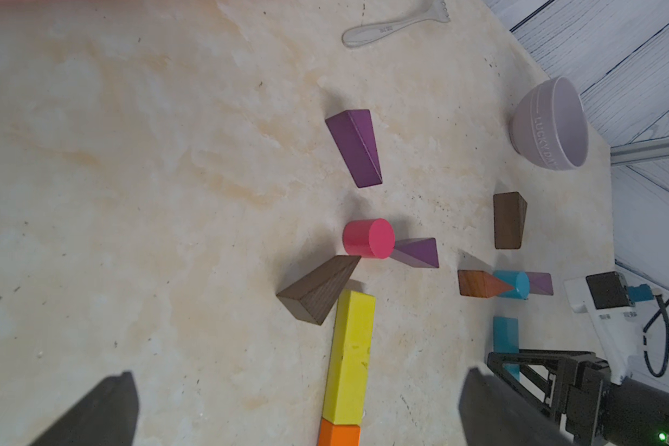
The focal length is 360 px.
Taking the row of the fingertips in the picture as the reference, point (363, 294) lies above it.
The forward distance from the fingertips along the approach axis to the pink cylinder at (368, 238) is 169 millimeters.
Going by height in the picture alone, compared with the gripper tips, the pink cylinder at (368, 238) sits higher.
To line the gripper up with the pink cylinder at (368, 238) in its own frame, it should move 62 millimeters right and 77 millimeters down.
